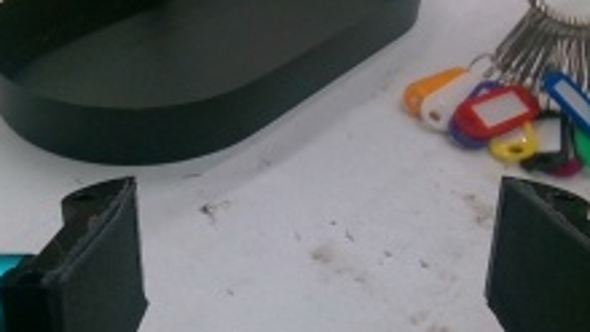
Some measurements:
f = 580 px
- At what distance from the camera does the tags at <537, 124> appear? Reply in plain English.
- The tags at <537, 124> appear at a camera distance of 11.5 in.
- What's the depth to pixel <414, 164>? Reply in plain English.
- The z-distance from the camera to pixel <414, 164> is 10.8 in.
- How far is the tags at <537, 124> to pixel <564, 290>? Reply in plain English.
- The distance separating the tags at <537, 124> and pixel <564, 290> is roughly 8.7 in.
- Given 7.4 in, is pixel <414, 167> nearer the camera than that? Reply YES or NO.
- NO.
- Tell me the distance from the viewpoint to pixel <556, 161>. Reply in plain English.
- Measured from the camera, pixel <556, 161> is 10.7 in away.
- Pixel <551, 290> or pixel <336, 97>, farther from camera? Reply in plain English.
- Between pixel <551, 290> and pixel <336, 97>, the greater distance from the camera belongs to pixel <336, 97>.
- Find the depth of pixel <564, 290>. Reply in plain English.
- The scene depth at pixel <564, 290> is 3.5 in.
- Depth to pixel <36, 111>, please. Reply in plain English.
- From the lens, pixel <36, 111> is about 9.7 in away.
